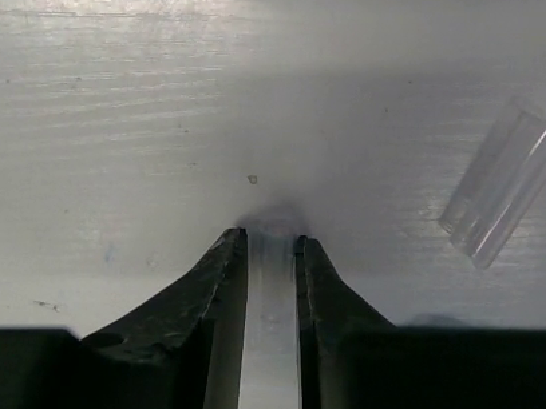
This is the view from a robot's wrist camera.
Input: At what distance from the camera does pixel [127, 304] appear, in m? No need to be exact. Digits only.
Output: 0.17
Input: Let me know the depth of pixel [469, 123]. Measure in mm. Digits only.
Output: 137
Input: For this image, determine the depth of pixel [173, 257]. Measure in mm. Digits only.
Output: 158
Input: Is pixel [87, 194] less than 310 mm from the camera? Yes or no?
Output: Yes
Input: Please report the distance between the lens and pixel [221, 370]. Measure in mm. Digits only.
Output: 104
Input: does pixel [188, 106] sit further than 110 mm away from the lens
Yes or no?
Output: Yes
